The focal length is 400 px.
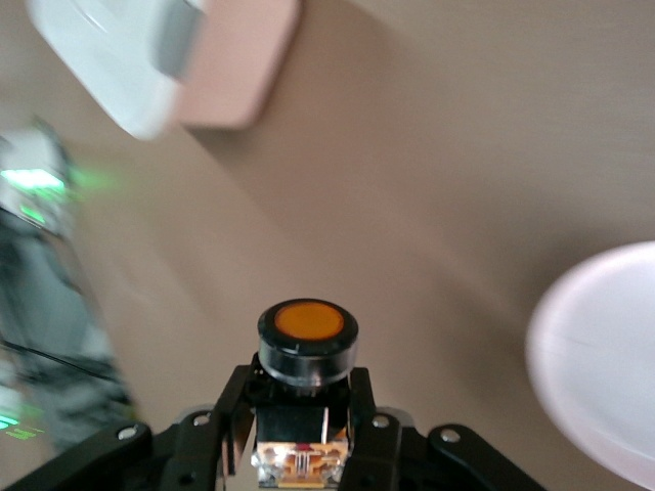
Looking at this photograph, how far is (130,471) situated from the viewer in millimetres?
102

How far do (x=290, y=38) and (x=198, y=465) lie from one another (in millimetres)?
461

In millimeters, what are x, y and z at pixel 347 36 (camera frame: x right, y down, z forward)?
(18, -218, 406)

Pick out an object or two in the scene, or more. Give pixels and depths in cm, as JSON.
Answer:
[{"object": "pink plate", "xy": [604, 358], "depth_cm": 30.0}, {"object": "switch", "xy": [308, 322], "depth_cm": 14.2}]

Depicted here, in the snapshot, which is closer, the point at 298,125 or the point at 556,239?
the point at 556,239

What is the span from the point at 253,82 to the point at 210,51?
0.084 meters

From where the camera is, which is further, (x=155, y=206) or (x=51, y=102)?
(x=51, y=102)

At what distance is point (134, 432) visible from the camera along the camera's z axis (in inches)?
4.32

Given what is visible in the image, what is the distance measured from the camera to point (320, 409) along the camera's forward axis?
0.431 ft

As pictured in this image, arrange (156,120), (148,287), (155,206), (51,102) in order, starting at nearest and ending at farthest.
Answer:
(156,120), (155,206), (148,287), (51,102)

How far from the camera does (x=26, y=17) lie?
863 millimetres

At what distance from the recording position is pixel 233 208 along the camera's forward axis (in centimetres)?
54.1

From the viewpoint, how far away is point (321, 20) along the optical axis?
42.2 centimetres

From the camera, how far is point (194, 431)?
0.367 ft

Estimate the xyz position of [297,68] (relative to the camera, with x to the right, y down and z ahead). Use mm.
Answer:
(-37, -204, 449)

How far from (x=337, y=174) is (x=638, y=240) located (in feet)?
0.897

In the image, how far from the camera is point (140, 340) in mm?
749

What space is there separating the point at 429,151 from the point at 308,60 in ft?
0.591
